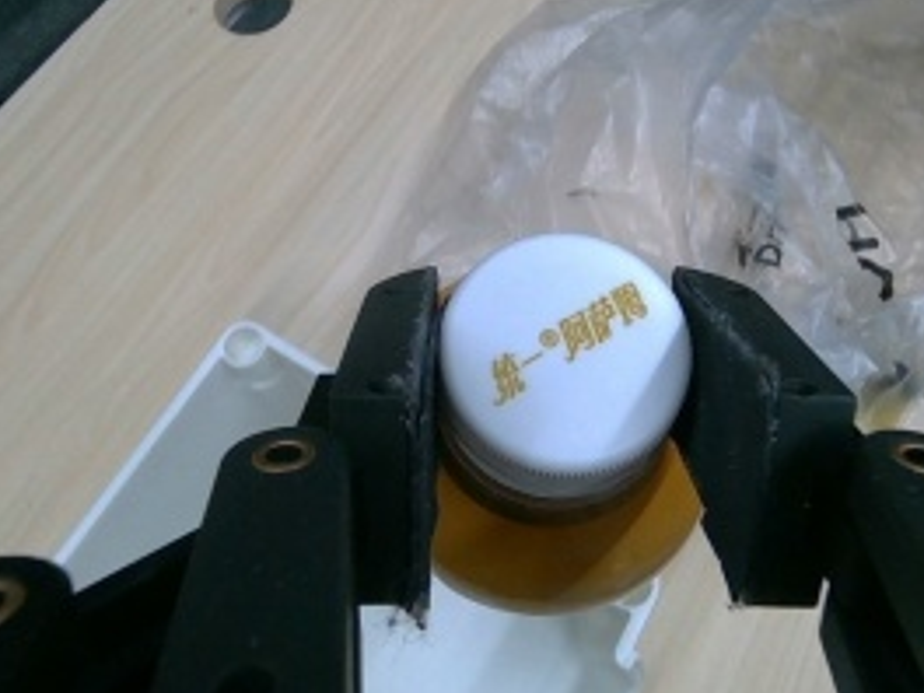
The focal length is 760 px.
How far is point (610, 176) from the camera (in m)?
0.305
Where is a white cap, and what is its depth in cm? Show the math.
Pixel: (565, 344)
Edges: (565, 236), (565, 498)
Apparent size = 498 − 236 = 262 px
Actual size ≈ 3.2 cm
Depth = focal length × actual size / apparent size = 760 × 3.2 / 262 = 9.3 cm
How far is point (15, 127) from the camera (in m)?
0.442
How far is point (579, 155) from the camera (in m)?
0.311
